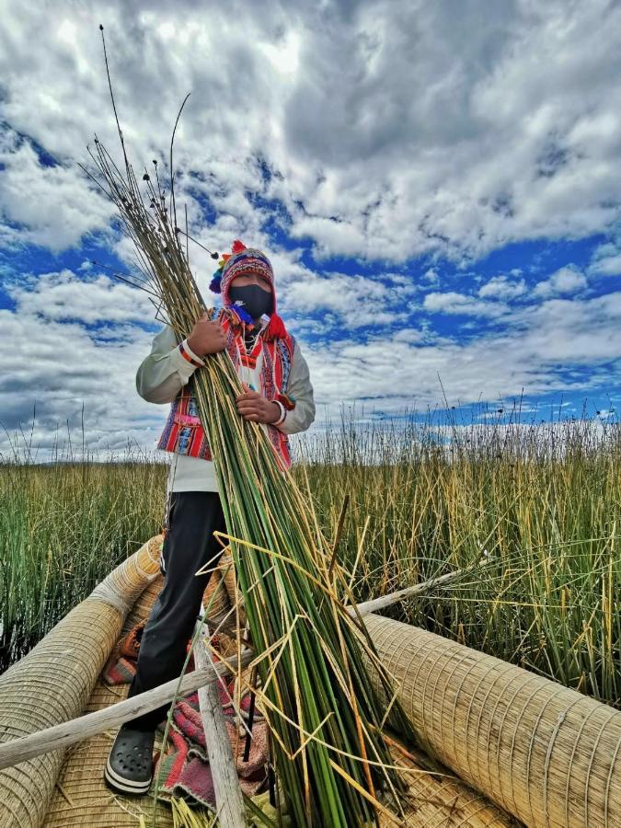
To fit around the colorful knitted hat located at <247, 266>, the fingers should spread 20cm.
